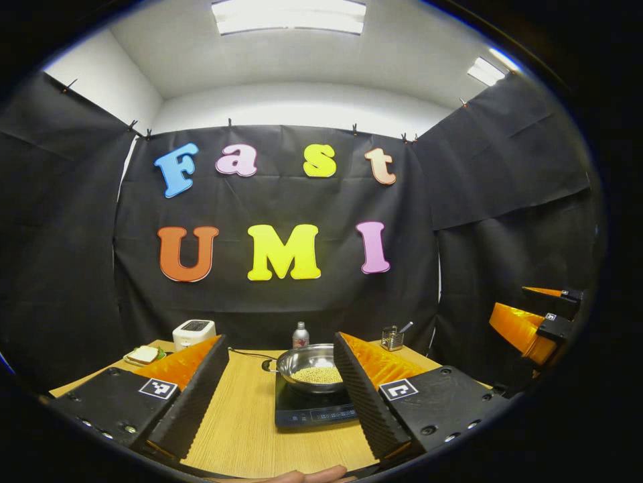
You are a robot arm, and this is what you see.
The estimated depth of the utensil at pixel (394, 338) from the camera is 28.7 in.
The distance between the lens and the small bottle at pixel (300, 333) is 26.8 in.
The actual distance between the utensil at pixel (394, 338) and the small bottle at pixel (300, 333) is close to 14.7 in.
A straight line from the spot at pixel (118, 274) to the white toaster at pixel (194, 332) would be 23.8 in long.
